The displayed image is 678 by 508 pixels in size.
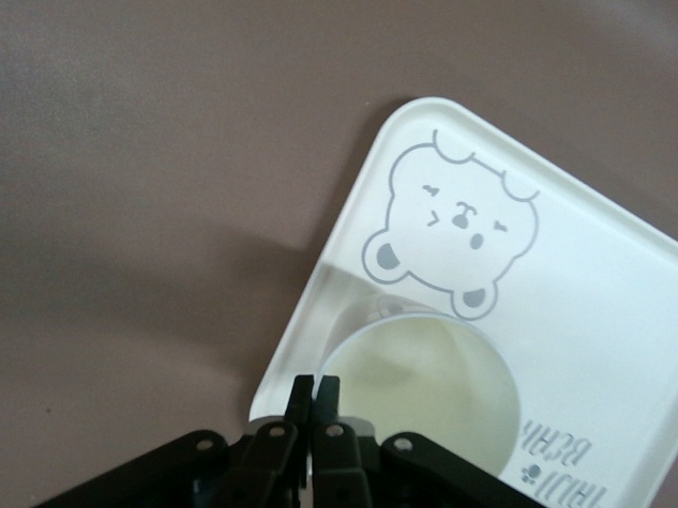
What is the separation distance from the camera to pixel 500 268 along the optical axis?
0.814ft

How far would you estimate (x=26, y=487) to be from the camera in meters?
0.215

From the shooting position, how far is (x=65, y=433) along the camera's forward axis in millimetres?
214

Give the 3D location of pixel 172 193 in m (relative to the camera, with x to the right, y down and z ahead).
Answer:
(-0.083, -0.030, 0.206)

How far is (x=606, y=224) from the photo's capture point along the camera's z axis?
0.846ft

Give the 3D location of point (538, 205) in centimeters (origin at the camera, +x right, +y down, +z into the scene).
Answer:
(11.9, -2.9, 24.6)

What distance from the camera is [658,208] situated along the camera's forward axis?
271 millimetres

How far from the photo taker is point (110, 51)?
191mm

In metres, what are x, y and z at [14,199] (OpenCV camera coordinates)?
(-0.151, -0.025, 0.192)

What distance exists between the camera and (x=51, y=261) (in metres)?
0.200

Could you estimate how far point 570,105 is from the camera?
24.5cm

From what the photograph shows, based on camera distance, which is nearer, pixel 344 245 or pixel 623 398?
pixel 344 245

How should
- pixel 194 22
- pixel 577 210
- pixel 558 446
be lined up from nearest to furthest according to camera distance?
pixel 194 22 < pixel 577 210 < pixel 558 446

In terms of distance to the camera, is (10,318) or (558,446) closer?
(10,318)

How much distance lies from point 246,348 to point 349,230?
8.6 centimetres

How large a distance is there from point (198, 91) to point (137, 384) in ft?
0.505

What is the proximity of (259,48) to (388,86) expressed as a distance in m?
0.068

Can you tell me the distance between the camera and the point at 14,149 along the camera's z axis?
0.620 ft

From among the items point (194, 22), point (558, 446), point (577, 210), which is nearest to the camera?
point (194, 22)

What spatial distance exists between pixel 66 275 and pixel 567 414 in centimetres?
31.3

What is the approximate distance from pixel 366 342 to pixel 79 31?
20.2cm

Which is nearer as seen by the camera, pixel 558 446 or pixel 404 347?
pixel 404 347

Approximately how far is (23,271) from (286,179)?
0.134 metres
